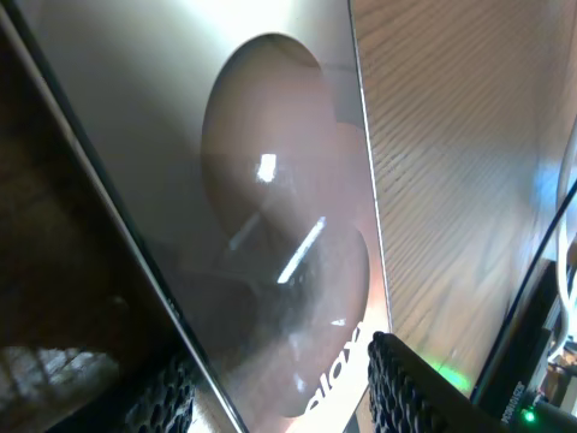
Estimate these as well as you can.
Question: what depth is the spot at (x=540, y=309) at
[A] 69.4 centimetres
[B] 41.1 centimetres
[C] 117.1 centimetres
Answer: B

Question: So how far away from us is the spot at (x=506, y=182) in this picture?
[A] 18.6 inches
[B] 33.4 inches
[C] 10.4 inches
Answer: C

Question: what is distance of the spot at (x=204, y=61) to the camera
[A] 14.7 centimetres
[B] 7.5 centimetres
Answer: B

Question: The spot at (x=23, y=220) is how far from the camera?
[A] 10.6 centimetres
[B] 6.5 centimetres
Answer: B

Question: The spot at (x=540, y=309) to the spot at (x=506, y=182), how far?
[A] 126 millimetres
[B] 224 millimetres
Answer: B

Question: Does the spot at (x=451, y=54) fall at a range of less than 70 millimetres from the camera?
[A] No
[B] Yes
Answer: A

